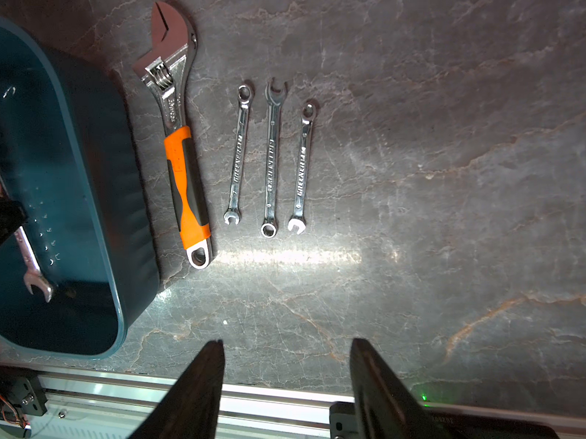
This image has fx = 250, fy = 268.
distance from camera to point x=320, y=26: 7in
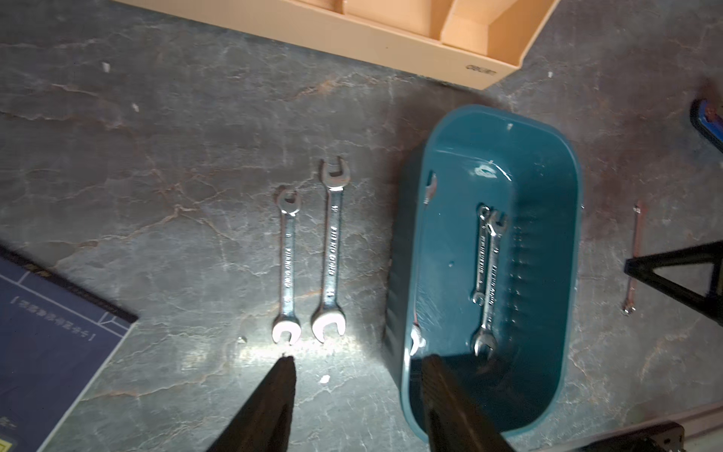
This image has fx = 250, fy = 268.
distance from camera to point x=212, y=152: 8in
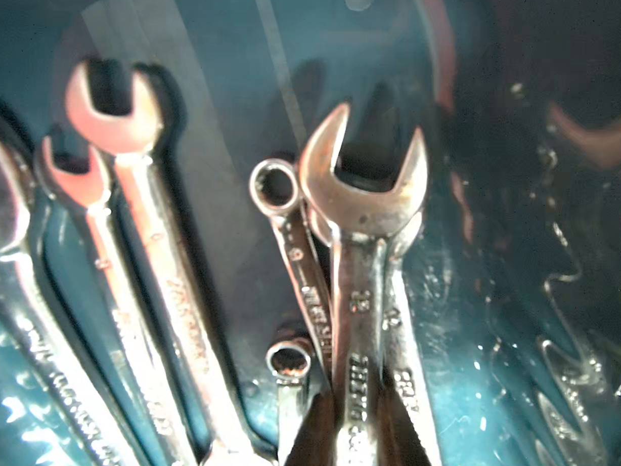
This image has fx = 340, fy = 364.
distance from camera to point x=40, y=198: 4in
